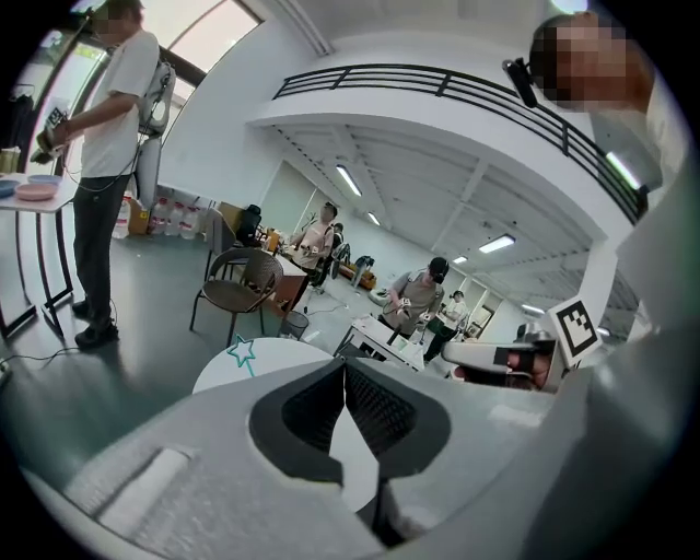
Say the depth of the star @ 241,351.
A. 0.27 metres
B. 0.40 metres
C. 0.18 metres
D. 0.12 metres
Answer:
B.
From the camera's point of view, which is nearer: the spot at 254,203 or the spot at 212,167?
A. the spot at 254,203
B. the spot at 212,167
Answer:
B.
How long would a straight line from the spot at 254,203 to the spot at 295,154 be?
A. 1.01 metres
B. 1.74 metres
Answer:
B.
Find the distance between the spot at 436,188 and the camera.
A. 2.39 metres
B. 10.10 metres
C. 20.75 metres
D. 4.91 metres
Answer:
A.
